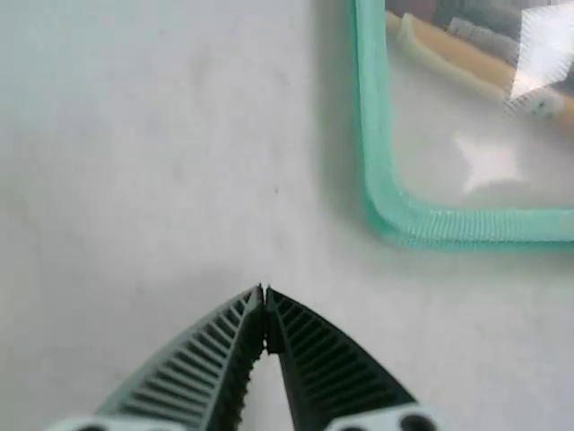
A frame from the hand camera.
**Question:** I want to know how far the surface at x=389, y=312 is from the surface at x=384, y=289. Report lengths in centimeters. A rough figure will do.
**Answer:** Best guess: 1 centimetre.

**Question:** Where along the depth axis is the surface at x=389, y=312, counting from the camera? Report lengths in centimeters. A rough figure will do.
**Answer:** Roughly 19 centimetres.

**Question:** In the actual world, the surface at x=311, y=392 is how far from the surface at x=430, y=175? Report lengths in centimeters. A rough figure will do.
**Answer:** I'd say 15 centimetres.

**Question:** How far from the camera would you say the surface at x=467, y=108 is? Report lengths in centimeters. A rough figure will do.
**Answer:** The camera is 21 centimetres from the surface at x=467, y=108.

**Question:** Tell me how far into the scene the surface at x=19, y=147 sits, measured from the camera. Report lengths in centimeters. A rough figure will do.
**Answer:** The camera is 19 centimetres from the surface at x=19, y=147.

